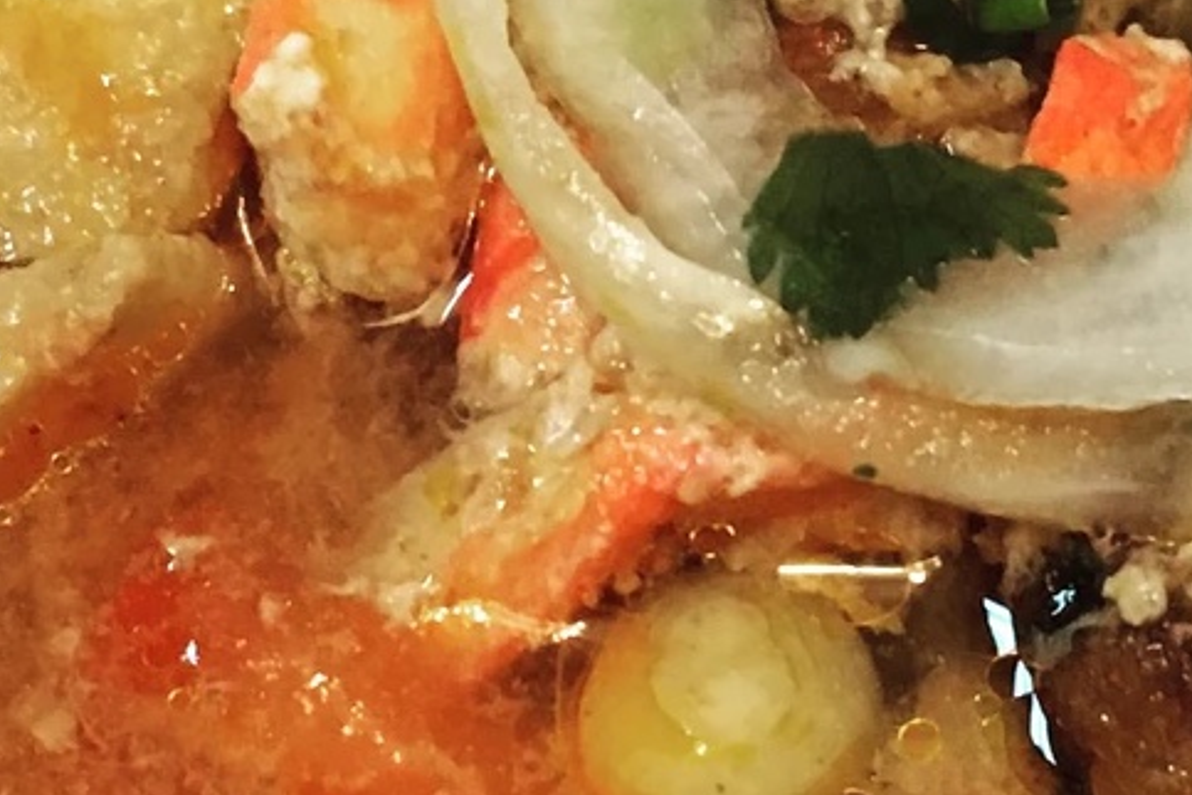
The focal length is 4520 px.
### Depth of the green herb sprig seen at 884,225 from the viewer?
Roughly 192 mm.

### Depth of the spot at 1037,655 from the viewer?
Roughly 201 mm.

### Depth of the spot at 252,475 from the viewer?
Roughly 208 mm.

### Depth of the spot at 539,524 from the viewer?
Roughly 201 mm.

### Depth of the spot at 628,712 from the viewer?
Roughly 200 mm.

